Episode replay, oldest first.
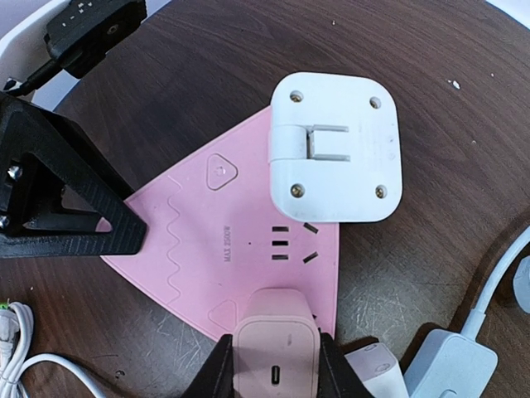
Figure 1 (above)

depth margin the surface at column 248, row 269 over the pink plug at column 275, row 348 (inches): 1.8
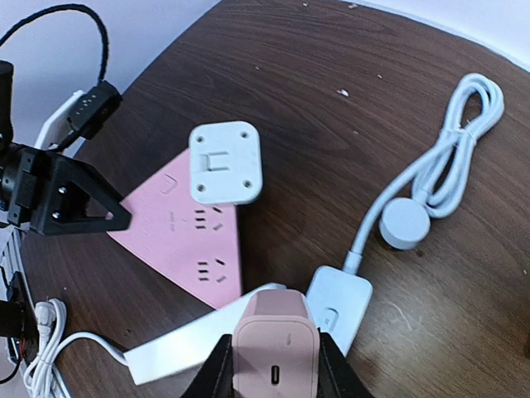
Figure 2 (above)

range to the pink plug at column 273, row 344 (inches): 3.1
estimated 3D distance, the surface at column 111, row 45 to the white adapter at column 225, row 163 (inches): 15.5
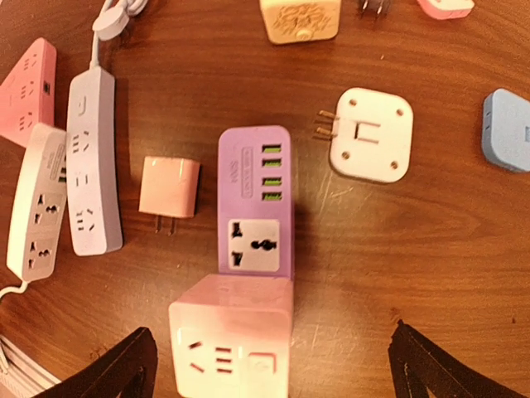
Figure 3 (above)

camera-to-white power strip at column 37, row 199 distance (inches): 7.9
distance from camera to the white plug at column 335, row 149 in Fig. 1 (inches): 4.4
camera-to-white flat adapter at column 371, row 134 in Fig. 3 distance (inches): 7.3
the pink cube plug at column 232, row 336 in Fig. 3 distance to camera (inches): 4.7
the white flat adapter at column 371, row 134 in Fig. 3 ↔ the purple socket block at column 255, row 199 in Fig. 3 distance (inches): 3.7
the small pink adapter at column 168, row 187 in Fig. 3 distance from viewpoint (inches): 7.7
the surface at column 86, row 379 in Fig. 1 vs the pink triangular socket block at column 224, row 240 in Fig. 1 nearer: pink triangular socket block at column 224, row 240 in Fig. 1
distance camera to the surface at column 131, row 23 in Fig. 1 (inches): 4.6
